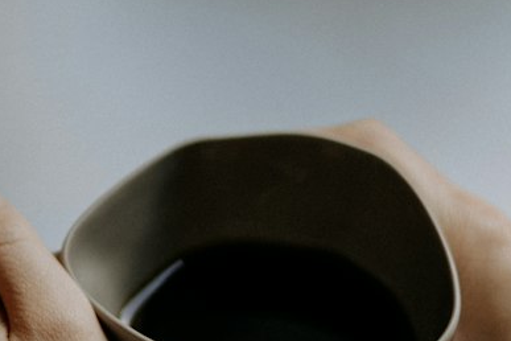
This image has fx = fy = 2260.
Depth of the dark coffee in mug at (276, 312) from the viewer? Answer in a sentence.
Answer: Seen from the camera, the dark coffee in mug at (276, 312) lies at a depth of 596 millimeters.
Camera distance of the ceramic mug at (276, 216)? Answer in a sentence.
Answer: The ceramic mug at (276, 216) appears at a camera distance of 604 millimeters.
